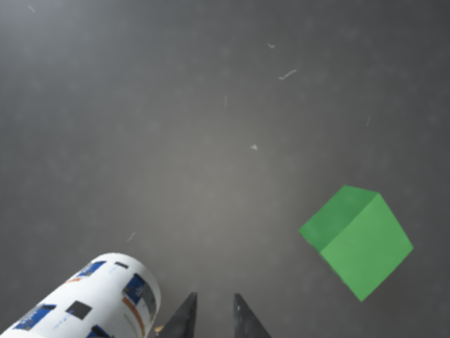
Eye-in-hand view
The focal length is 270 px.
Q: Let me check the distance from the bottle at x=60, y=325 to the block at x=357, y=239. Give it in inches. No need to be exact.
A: 7 inches
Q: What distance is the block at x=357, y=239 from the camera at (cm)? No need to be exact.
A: 14 centimeters
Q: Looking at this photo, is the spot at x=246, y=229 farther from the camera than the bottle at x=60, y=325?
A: yes
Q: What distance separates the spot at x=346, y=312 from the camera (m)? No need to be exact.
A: 0.20 meters
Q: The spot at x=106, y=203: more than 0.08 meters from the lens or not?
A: yes
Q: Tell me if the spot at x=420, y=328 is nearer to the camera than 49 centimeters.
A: yes
